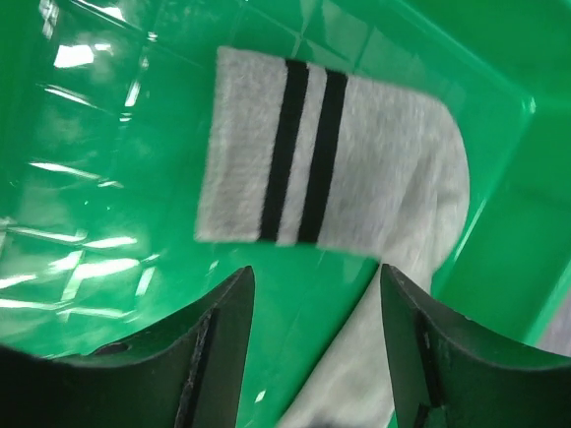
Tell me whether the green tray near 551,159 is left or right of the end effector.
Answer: Right.
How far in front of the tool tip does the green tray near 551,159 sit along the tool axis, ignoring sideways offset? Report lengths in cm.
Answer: 7.1cm.
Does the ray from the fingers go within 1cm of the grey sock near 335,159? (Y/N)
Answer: N.
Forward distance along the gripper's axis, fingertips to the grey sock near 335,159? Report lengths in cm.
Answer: 4.7cm.
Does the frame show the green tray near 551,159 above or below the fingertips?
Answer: Above.
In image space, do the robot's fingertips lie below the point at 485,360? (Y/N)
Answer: N.
